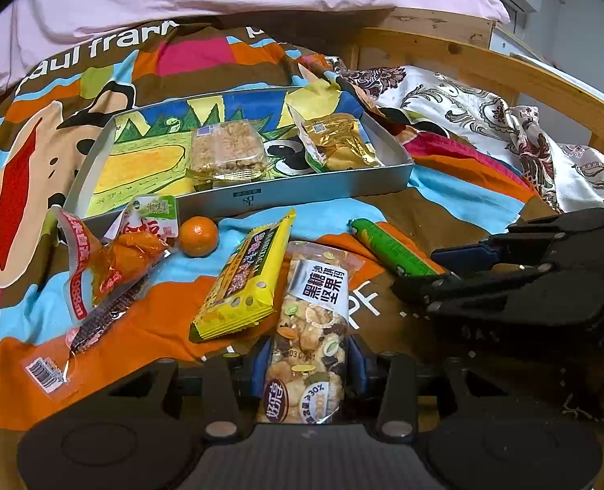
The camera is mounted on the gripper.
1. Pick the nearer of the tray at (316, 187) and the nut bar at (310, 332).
the nut bar
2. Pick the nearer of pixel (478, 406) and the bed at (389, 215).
pixel (478, 406)
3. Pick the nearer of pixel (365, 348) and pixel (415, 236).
pixel (365, 348)
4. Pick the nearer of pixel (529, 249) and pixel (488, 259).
pixel (529, 249)
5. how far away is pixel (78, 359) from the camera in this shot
about 13.6 centimeters
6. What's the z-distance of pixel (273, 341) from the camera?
about 12.9 centimeters
